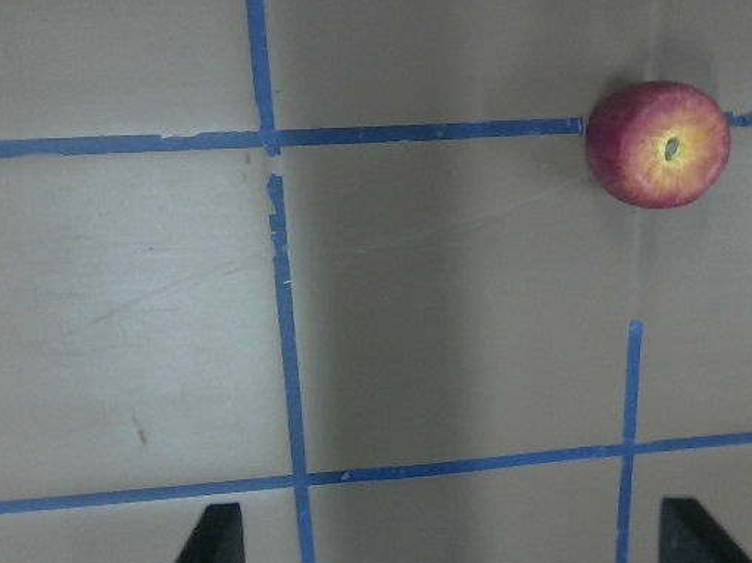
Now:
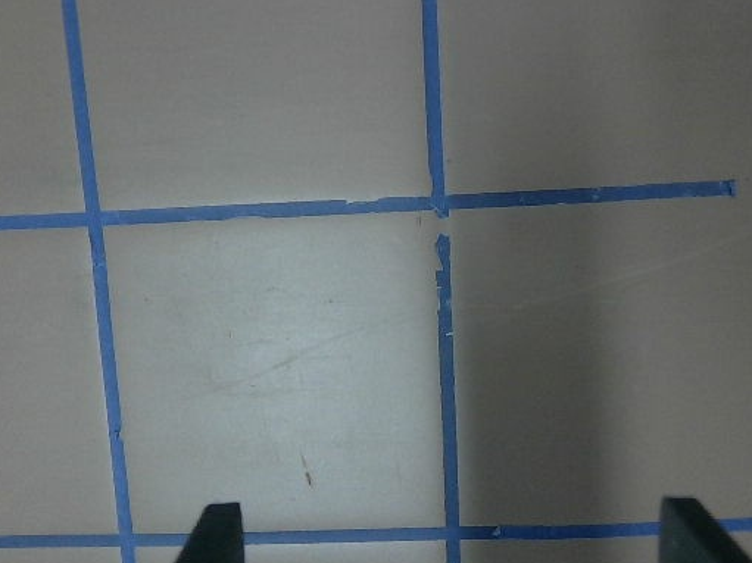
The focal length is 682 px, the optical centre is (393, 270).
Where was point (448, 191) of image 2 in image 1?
[278, 126]
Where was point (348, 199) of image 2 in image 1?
[162, 134]
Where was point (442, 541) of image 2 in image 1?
[290, 489]
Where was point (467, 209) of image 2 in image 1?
[300, 146]
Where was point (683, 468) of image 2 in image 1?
[526, 404]
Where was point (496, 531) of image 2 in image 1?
[345, 475]
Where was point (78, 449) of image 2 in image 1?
out of view
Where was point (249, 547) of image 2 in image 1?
[81, 509]
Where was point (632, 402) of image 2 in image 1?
[477, 343]
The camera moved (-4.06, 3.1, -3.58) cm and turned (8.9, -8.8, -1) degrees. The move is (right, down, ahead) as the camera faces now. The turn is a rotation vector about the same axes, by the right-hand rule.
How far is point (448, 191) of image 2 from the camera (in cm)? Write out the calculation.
Same point in image 1: (278, 126)
Lens distortion: small
Without the rotation = (278, 126) rotated by (-8.9, 8.8, 1) degrees = (387, 234)
Disparity in x = 387 − 448 = -61 px
Pixels from centre = 387 − 393 = -6 px
Depth = (focal length × move right − pixels from centre × move ahead) ÷ disparity = (682 × (-4.06) − (-6) × (-3.58)) ÷ (-61) = (-2768.92 − 21.48) ÷ (-61) = -2790.4 ÷ (-61) = 45.7 cm
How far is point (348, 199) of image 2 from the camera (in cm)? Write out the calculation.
Same point in image 1: (162, 134)
Lens distortion: small
Without the rotation = (162, 134) rotated by (-8.9, 8.8, 1) degrees = (278, 242)
Disparity in x = 278 − 348 = -70 px
Pixels from centre = 278 − 393 = -115 px
Depth = (focal length × move right − pixels from centre × move ahead) ÷ disparity = (682 × (-4.06) − (-115) × (-3.58)) ÷ (-70) = (-2768.92 − 411.7) ÷ (-70) = -3180.62 ÷ (-70) = 45.4 cm
